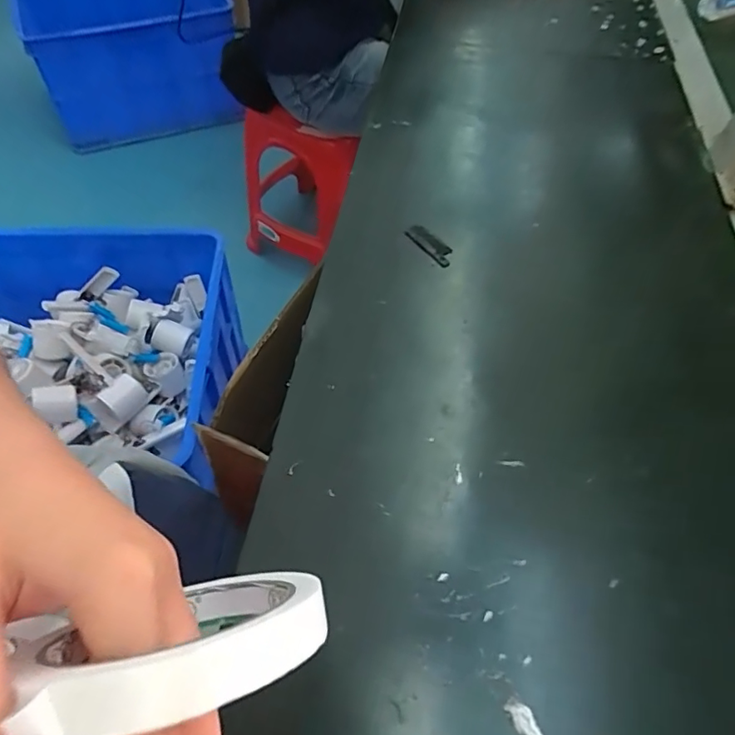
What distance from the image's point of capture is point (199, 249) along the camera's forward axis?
102.9cm

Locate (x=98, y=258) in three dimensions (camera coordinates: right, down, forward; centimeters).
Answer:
(-55.5, -22.4, 109.1)

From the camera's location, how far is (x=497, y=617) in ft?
0.821

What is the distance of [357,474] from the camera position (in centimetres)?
29.2

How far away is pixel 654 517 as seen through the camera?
0.279 metres

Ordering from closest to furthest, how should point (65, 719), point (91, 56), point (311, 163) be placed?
point (65, 719) → point (311, 163) → point (91, 56)

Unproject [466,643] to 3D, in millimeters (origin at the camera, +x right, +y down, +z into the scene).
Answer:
(46, 127, 245)

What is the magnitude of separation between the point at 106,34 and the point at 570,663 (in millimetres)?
1893

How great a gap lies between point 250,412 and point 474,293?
32.0 centimetres

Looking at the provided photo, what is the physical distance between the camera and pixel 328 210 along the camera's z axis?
1216mm

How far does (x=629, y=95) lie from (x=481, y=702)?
551mm

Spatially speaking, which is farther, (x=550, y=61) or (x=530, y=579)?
(x=550, y=61)

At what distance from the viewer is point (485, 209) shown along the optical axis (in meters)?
0.426

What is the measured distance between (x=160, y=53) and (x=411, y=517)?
1719 millimetres

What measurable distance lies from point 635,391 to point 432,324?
13.3 cm

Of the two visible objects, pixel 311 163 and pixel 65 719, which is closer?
pixel 65 719

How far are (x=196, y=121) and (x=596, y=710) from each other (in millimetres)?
1945

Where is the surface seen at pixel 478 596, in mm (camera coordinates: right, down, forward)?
(54, 110, 256)

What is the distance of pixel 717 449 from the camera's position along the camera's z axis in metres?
0.299

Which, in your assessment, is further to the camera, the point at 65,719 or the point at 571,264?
the point at 571,264

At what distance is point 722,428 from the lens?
30.6cm

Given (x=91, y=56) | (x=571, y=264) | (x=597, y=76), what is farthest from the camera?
(x=91, y=56)

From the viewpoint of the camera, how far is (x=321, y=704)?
0.234m
